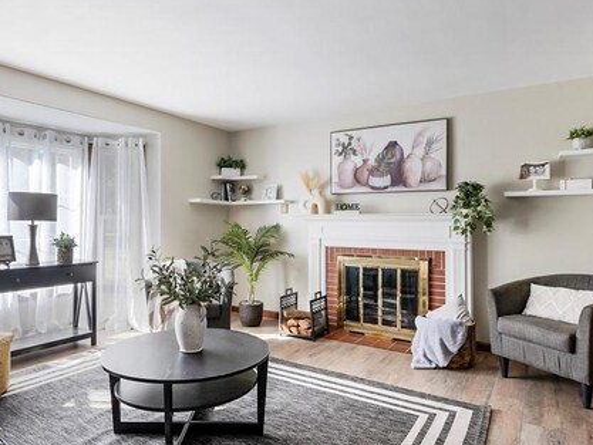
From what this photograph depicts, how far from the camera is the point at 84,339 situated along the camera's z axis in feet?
12.8

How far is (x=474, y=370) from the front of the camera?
3.48m

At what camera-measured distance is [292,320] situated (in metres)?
4.35

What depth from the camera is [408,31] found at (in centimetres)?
278

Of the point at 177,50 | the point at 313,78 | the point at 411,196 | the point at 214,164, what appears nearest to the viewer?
the point at 177,50

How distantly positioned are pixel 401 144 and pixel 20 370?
4.08 m

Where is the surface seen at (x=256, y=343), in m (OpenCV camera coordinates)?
(-0.25, 0.74, 2.49)

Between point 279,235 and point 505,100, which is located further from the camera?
point 279,235

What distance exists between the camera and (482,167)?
413 cm

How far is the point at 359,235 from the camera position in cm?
453

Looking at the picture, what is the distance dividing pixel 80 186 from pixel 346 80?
298cm

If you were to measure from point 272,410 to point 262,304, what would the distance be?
7.73 ft

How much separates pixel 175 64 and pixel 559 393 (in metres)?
3.65

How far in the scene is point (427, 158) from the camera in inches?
171

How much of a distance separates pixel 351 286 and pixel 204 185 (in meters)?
2.21

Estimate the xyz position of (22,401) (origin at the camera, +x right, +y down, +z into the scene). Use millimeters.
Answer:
(-1822, 1188, 2570)

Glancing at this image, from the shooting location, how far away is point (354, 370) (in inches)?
134

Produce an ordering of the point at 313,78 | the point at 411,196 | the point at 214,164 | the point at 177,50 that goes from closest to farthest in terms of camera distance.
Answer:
the point at 177,50, the point at 313,78, the point at 411,196, the point at 214,164

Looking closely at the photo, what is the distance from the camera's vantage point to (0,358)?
260cm

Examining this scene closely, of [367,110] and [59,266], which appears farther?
[367,110]

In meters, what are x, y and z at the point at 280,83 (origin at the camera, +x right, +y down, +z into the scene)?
(-0.15, -1.20, 3.68)

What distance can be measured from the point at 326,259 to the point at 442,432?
2.52m

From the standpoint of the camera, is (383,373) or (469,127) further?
(469,127)
